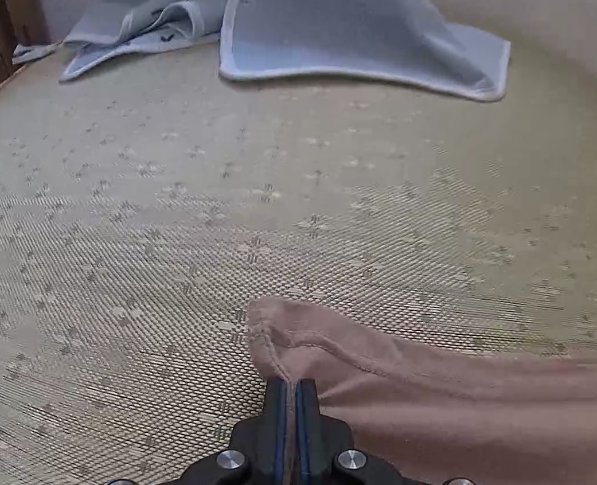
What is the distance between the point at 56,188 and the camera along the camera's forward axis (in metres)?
0.226

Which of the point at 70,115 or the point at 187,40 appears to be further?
the point at 187,40

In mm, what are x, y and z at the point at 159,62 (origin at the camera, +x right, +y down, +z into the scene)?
(-170, -234, 382)

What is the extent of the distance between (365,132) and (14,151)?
13.59 inches

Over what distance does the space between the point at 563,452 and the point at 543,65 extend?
0.732 metres

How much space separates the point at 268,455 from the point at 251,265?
11.6cm

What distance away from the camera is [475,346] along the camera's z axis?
156 millimetres

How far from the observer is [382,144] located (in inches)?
10.10

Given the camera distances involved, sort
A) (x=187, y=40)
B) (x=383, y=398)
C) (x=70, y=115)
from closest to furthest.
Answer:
(x=383, y=398), (x=70, y=115), (x=187, y=40)

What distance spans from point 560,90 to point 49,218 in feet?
2.307

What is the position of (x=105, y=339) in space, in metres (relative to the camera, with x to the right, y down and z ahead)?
(-0.095, 0.045, 0.149)

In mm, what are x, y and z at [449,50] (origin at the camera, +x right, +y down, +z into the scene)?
(196, -259, 385)

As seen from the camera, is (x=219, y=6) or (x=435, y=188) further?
(x=219, y=6)

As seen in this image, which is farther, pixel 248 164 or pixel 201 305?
pixel 248 164

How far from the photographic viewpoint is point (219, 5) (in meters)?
0.428

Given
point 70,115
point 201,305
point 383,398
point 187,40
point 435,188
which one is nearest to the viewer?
point 383,398

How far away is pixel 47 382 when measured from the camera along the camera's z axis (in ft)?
0.433

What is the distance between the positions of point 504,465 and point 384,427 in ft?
0.188

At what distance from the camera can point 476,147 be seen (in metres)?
0.265

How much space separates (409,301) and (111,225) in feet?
0.590

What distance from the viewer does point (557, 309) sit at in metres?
0.171

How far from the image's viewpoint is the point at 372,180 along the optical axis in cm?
22.7

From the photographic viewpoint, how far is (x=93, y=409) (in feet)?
0.415
